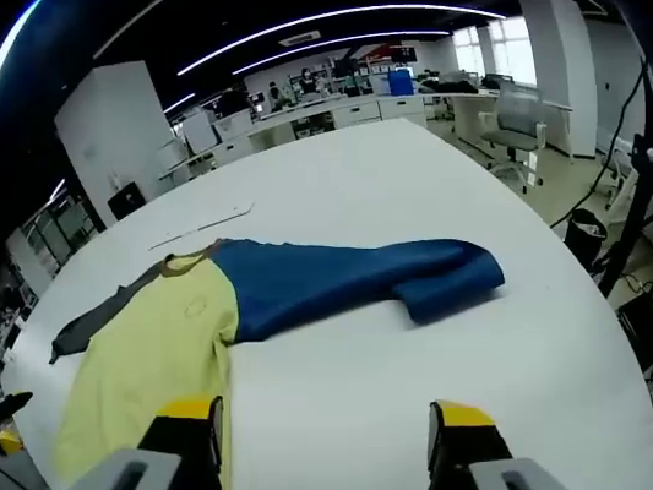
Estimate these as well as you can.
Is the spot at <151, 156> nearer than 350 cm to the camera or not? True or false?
True.

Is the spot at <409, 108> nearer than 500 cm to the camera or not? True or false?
True.

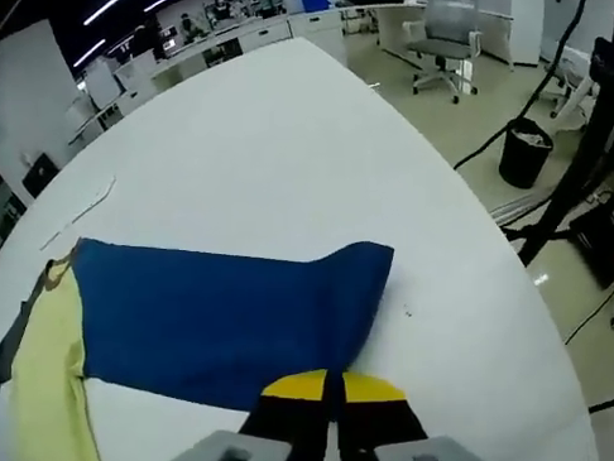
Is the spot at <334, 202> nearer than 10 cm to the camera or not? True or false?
False.

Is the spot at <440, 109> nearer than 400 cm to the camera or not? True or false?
True.

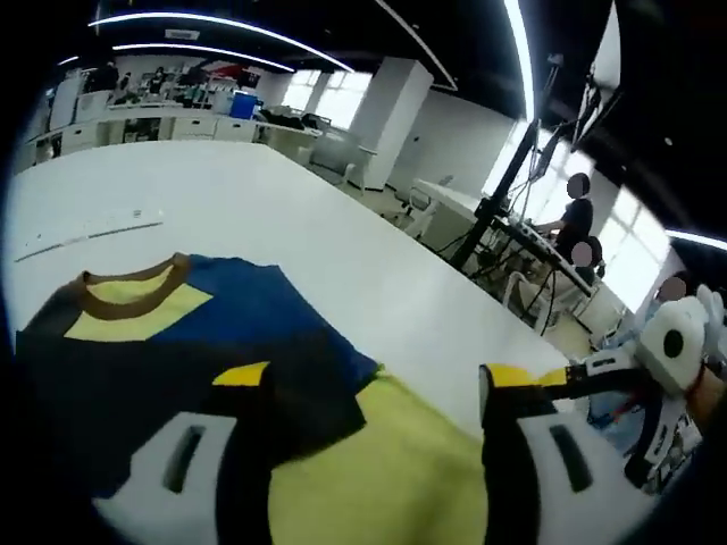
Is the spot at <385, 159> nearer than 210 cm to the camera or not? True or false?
False.

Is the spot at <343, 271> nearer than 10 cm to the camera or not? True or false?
False.

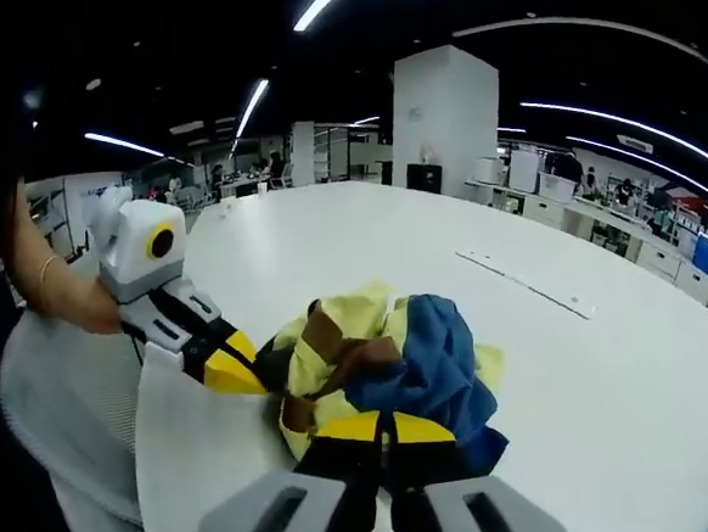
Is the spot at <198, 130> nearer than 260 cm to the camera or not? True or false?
False.

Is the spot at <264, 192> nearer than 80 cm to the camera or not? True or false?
False.

